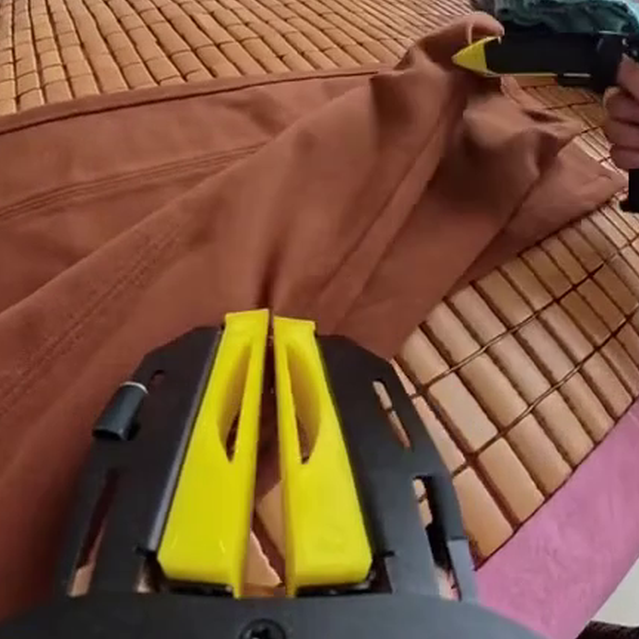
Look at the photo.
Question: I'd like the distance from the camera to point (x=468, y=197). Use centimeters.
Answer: 25.4 centimeters

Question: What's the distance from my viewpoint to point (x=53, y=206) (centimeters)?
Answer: 20.6 centimeters

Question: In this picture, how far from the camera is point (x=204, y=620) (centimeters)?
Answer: 4.7 centimeters

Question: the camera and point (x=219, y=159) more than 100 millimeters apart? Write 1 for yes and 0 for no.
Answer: 1

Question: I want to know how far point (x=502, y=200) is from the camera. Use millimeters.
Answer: 255 millimeters

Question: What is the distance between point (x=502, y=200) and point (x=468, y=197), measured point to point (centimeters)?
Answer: 2.4 centimeters

